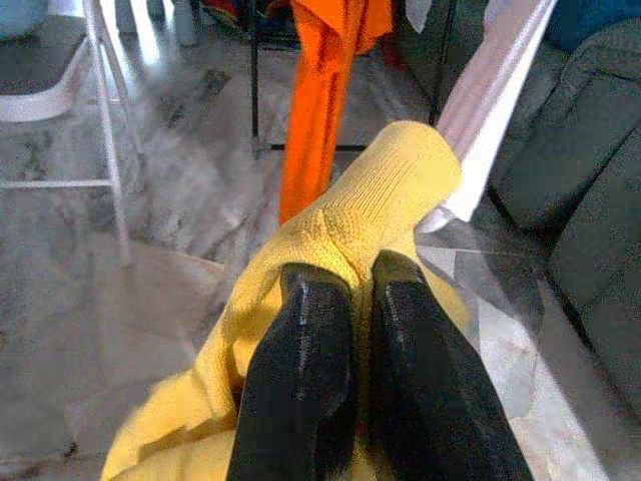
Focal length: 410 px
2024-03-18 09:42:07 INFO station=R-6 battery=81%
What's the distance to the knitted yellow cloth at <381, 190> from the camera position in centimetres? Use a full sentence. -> Measured from the camera, the knitted yellow cloth at <381, 190> is 9.0 cm away.
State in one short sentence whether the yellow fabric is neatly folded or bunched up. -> The yellow fabric is bunched up where the gripper holds it.
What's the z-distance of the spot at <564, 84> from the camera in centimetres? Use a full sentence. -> Seen from the camera, the spot at <564, 84> lies at a depth of 87.8 cm.
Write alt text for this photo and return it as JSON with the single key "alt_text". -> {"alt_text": "A dark two-fingered gripper holding a yellow cloth above a shiny stone-look floor, with laundry hanging behind it"}
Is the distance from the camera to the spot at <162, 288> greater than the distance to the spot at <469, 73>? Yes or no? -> yes
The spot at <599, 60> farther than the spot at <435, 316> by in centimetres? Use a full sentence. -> The extra depth of the spot at <599, 60> over the spot at <435, 316> is 75.0 cm.
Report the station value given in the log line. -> The station is R-6.
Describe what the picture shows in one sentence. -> A gripper with two dark fingers pinches a piece of yellow fabric in a room with a glossy floor, hanging orange and pale fabrics, and grey upholstered furniture on the right.
